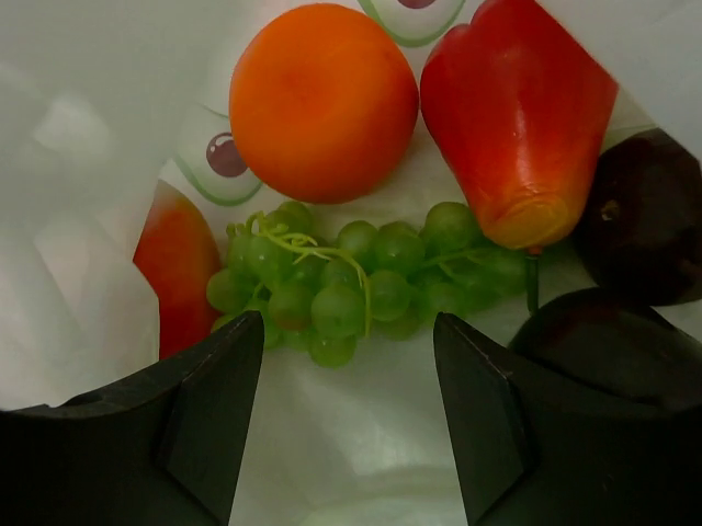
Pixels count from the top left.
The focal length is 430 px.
What's the distance from my viewpoint to the spot at pixel (613, 368) in centimeters? Tell me briefly.
Answer:
Somewhere near 10 cm.
What's the distance from my viewpoint to the spot at pixel (324, 156) in centimeters? Tell me briefly.
Answer:
Somewhere near 14 cm.
What's the distance from my viewpoint to the spot at pixel (645, 390) in centimeters? Tell me briefly.
Answer:
Somewhere near 10 cm.
What's the distance from my viewpoint to the spot at pixel (412, 38) in centimeters? Tell me briefly.
Answer:
Somewhere near 20 cm.
What's the distance from my viewpoint to the spot at pixel (362, 361) in centimeters? Tell me briefly.
Answer:
Somewhere near 18 cm.
What's the distance from my viewpoint to the spot at pixel (516, 121) in centimeters? Tell me briefly.
Answer:
Somewhere near 13 cm.
